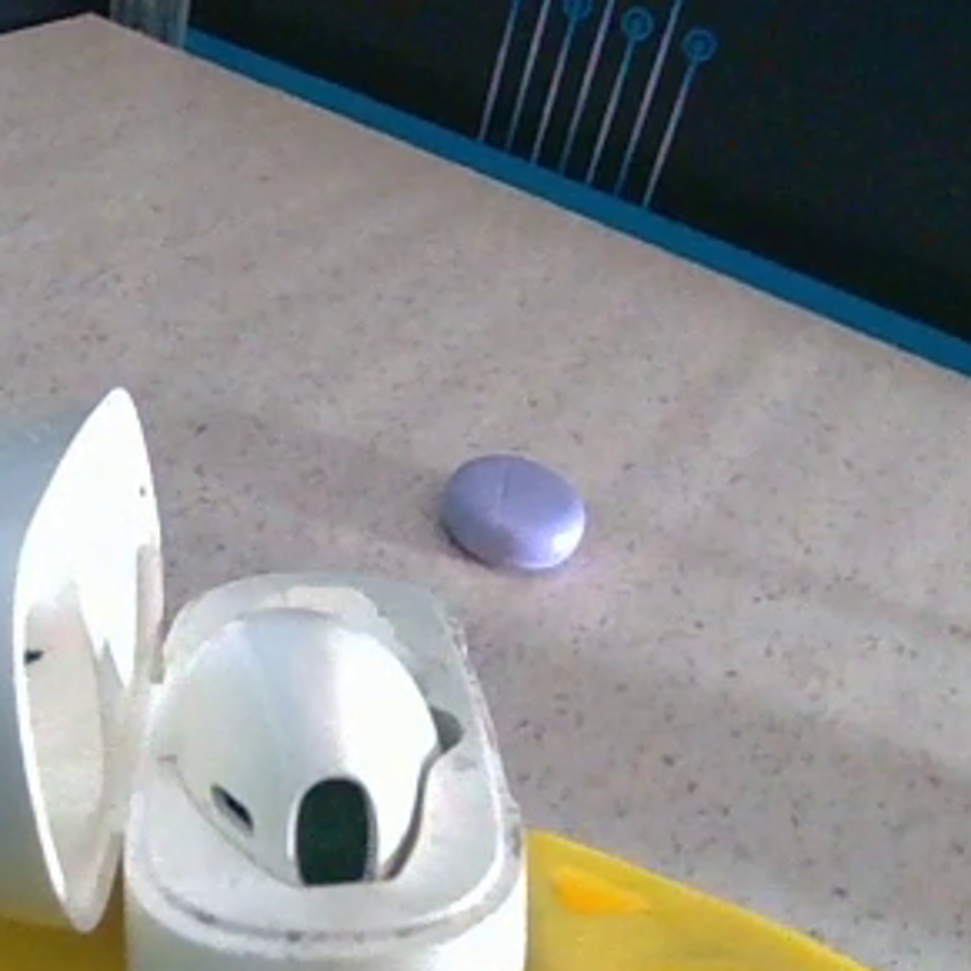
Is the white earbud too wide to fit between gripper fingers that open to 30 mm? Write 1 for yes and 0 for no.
0
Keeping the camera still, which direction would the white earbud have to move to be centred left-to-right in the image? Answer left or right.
Right
